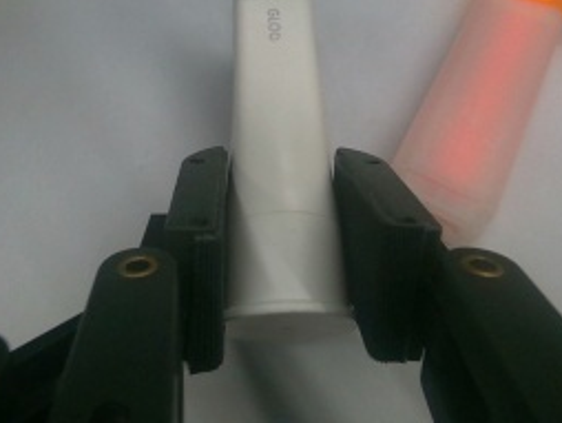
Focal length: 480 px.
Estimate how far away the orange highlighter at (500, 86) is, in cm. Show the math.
Physical size ~ 2.5 cm
Edges: (442, 64), (534, 100)
Apparent size = sqrt((534 - 442)**2 + (100 - 64)**2) = 99 px
Distance = focal length * physical size / apparent size = 480 * 2.5 / 99 = 12.1 cm
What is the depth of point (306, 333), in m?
0.092
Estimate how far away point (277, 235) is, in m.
0.080
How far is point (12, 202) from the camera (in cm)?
12.2
